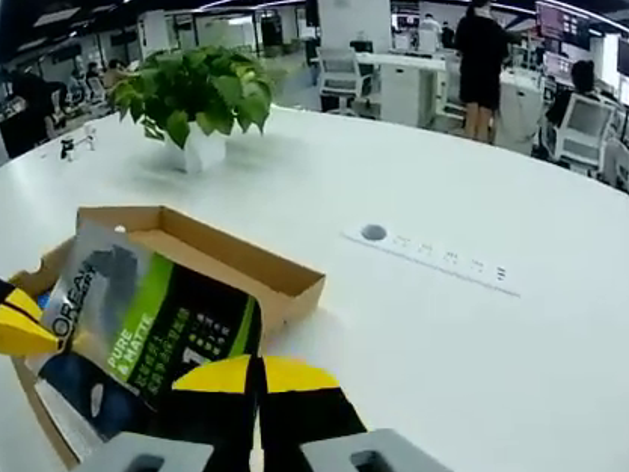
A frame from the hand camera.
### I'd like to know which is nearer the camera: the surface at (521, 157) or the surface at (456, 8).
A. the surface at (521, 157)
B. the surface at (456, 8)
A

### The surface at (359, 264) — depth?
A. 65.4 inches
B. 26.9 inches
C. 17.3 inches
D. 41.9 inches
C

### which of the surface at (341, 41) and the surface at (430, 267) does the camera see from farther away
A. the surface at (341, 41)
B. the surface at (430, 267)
A

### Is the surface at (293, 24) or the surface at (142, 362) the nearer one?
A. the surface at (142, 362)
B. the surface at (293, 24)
A

